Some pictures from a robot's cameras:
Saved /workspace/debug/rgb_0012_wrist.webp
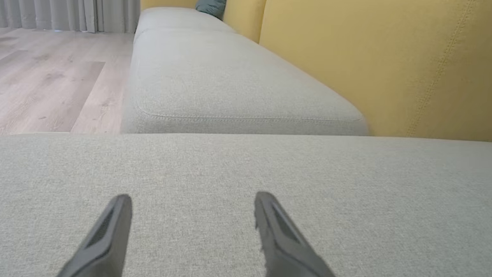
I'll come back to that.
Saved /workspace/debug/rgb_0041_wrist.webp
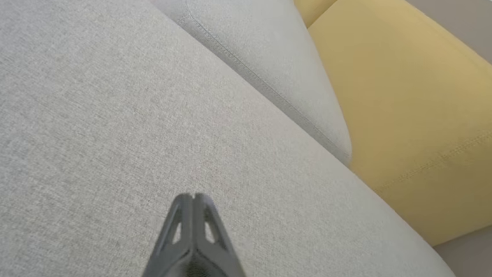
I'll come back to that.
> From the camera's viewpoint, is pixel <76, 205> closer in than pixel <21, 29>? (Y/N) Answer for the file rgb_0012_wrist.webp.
Y
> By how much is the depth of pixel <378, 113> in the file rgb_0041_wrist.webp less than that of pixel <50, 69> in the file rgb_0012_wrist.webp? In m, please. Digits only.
0.985
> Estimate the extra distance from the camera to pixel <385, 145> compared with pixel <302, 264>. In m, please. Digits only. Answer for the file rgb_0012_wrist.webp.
0.443
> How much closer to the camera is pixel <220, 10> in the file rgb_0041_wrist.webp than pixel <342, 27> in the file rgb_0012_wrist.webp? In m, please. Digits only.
0.339
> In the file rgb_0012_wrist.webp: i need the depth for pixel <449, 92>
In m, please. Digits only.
0.707
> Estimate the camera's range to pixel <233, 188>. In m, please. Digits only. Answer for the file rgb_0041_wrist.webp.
0.255
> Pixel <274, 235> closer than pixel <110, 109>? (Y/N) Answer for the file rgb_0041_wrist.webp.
N
